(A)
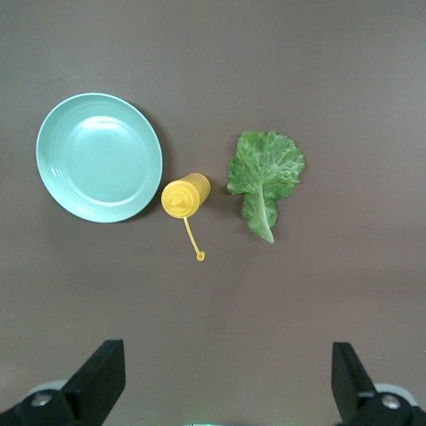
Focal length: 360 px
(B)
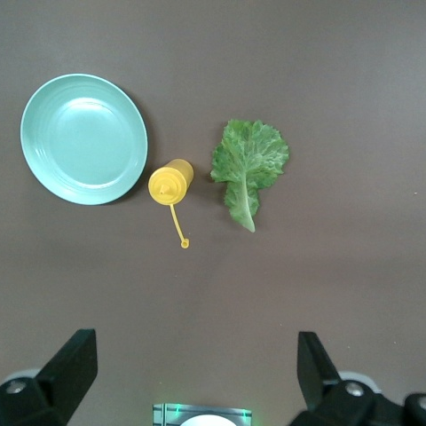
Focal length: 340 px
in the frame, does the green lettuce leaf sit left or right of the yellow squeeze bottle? Right.
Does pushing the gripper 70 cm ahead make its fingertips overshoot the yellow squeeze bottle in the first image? Yes.
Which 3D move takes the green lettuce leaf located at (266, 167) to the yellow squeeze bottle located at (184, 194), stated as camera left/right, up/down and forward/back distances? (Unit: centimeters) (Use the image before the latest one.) Left 10.2 cm, down 5.2 cm and back 12.4 cm.
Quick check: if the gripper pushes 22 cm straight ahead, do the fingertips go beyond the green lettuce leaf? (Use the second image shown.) No.
